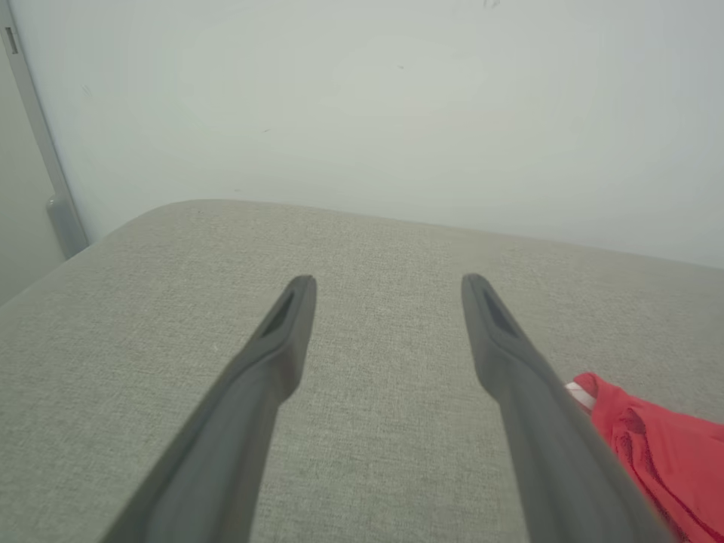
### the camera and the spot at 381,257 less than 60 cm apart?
yes

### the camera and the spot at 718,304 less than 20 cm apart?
no

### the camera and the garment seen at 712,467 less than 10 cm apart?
no

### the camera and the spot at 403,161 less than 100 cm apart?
yes

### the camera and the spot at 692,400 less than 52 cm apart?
yes

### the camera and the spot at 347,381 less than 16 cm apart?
no

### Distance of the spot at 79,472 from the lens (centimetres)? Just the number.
20.6

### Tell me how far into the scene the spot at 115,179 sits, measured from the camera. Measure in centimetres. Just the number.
73.7

